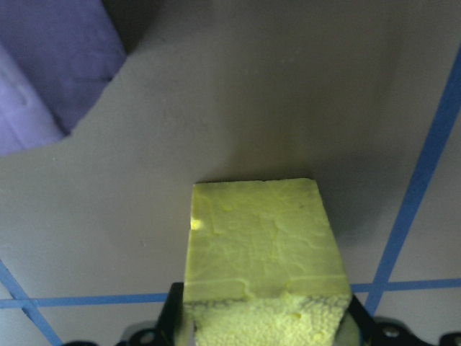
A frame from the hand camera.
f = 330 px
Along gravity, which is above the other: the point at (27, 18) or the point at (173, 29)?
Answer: the point at (27, 18)
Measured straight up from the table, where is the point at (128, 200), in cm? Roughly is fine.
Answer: 0 cm
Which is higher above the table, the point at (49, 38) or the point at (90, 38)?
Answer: the point at (49, 38)
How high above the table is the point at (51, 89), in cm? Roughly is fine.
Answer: 5 cm
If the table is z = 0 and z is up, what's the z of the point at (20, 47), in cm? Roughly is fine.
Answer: 5 cm
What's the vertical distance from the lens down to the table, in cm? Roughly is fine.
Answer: 13 cm
